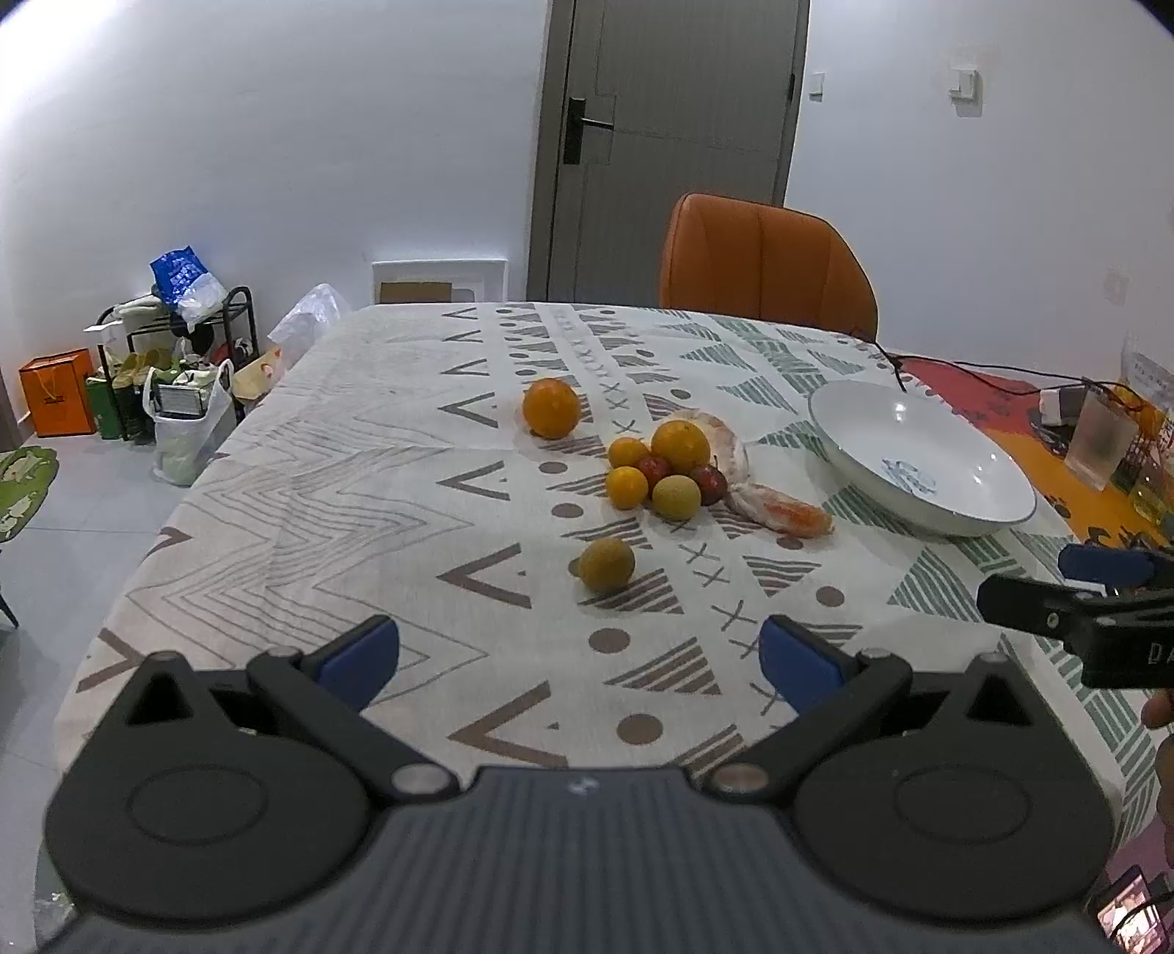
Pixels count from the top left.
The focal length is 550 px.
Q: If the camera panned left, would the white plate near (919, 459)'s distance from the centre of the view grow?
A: Yes.
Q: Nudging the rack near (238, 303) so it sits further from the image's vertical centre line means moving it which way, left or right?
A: Left.
